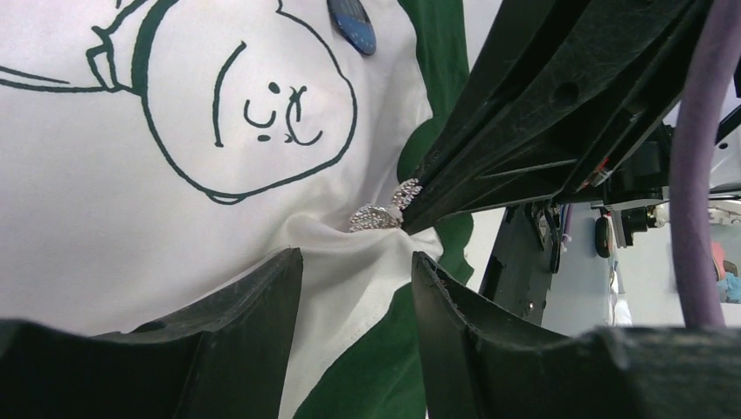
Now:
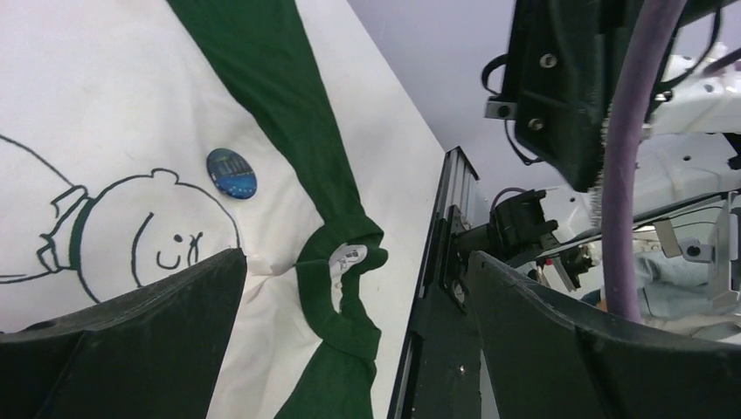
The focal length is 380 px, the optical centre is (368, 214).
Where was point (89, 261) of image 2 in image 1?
[159, 88]
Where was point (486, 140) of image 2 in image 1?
hidden
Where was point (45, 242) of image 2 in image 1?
[100, 40]
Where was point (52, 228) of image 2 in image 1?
[111, 21]
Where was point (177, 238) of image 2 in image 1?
[273, 88]
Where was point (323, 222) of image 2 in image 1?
[432, 114]
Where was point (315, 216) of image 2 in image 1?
[424, 105]
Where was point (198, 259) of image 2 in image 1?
[295, 124]
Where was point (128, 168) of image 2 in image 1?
out of view
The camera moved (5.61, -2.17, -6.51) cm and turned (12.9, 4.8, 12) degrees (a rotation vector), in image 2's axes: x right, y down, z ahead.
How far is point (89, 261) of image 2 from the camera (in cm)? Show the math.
Match in image 1: (159, 88)
Lens distortion: small
Corrected for the turn = (159, 88) rotated by (-12.9, -4.8, -12) degrees = (111, 223)
Parallax in y = 223 - 261 = -38 px
Pixels from centre = 223 - 214 = 9 px
Depth = (focal length · move down - pixels from centre · move ahead) / parallax = (380 · (-2.17) - 9 · (-6.51)) / (-38) = (-824.6 - (-58.59)) / (-38) = -766.01 / (-38) = 20.2 cm
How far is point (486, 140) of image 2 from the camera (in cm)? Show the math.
Match in image 1: hidden, so can't triangulate
Depth by eye ≈ 79.7 cm
